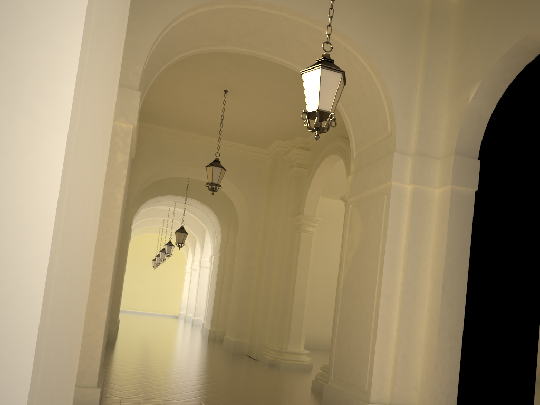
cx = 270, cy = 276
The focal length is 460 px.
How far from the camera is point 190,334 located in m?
20.6

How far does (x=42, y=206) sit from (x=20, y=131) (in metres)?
0.20

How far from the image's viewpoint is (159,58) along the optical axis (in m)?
6.47

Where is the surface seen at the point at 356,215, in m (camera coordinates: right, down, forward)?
(1.42, -0.99, 7.59)

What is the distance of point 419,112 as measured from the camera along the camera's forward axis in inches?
266

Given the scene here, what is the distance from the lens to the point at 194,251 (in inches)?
1245

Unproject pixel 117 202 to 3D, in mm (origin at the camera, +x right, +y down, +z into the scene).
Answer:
(-1820, -878, 5525)

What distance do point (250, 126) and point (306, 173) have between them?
6.87 feet

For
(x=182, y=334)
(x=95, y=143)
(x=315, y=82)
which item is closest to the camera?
(x=95, y=143)

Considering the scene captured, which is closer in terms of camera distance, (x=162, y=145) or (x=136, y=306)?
(x=162, y=145)

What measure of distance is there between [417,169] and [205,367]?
22.0 ft

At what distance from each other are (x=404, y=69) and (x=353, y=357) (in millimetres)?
4335

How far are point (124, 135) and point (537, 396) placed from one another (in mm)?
12637

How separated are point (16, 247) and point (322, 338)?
64.2ft

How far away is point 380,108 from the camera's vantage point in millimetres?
6973

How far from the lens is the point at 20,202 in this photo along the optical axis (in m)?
1.16

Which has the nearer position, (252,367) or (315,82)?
(315,82)

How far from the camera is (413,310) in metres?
6.56

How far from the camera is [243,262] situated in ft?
48.8

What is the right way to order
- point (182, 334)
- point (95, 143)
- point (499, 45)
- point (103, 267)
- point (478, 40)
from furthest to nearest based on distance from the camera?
1. point (182, 334)
2. point (478, 40)
3. point (499, 45)
4. point (103, 267)
5. point (95, 143)

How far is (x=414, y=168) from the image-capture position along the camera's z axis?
260 inches

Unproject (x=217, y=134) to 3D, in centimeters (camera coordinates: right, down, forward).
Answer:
(-160, -429, 1397)

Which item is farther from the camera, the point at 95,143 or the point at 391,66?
the point at 391,66
